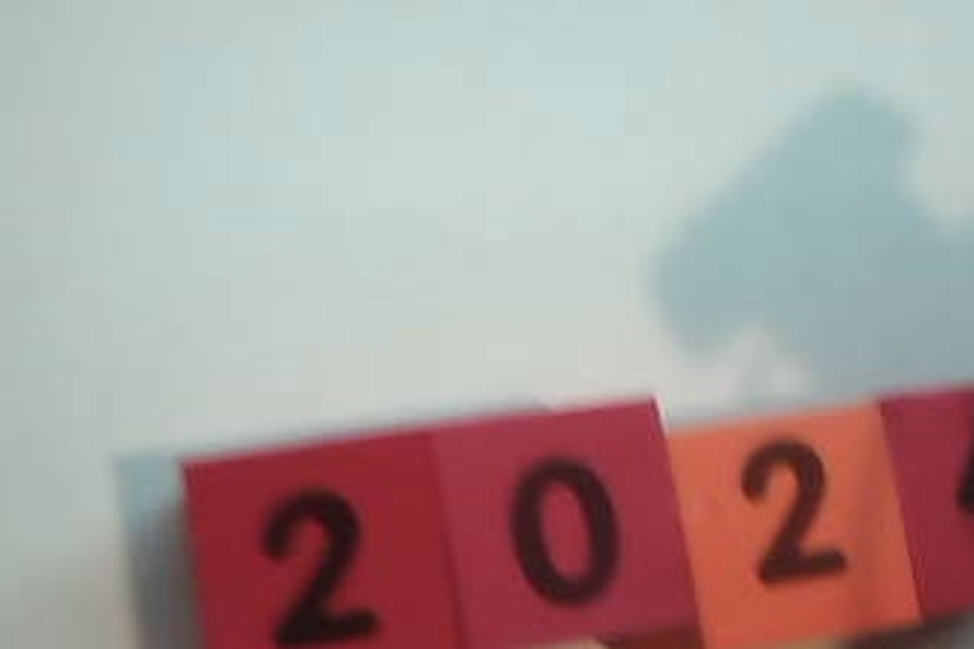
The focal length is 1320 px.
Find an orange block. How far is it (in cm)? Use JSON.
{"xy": [792, 513], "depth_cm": 28.5}
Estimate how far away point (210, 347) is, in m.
0.317
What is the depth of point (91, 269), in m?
0.315
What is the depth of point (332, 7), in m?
0.340
